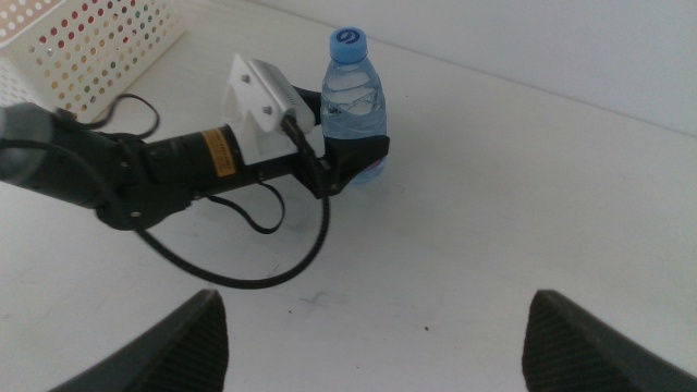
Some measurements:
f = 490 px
The approach-axis offset between the TCP and the bottle at x=351, y=93 is 33.0 cm.
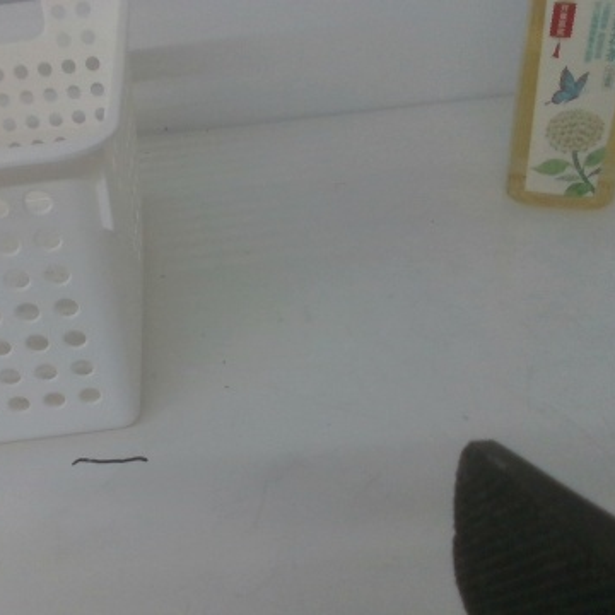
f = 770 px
The approach-axis offset between the TCP and the tea bottle at x=579, y=103 is 31.7 cm.
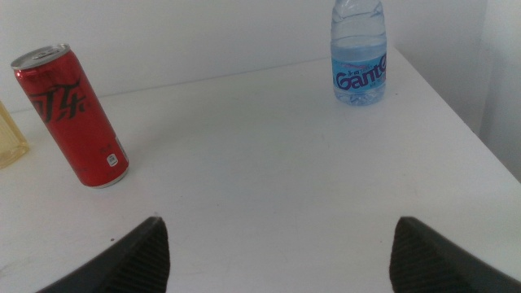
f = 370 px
The approach-axis offset between the TCP and the can at x=73, y=114 is 25.3 cm.
